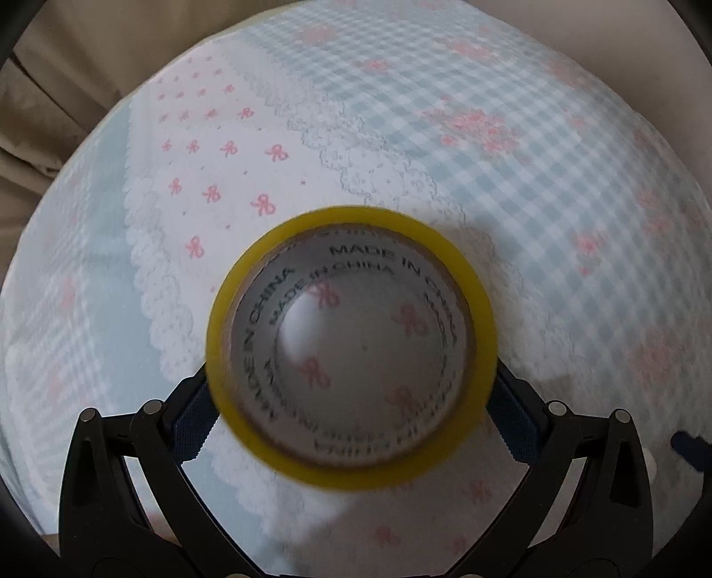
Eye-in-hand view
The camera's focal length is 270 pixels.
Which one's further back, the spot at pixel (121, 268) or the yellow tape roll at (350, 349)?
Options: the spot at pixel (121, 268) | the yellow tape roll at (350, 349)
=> the spot at pixel (121, 268)
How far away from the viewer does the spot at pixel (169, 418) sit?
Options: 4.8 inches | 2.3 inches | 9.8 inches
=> 2.3 inches
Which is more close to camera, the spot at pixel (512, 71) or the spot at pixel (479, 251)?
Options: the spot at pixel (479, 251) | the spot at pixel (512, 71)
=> the spot at pixel (479, 251)
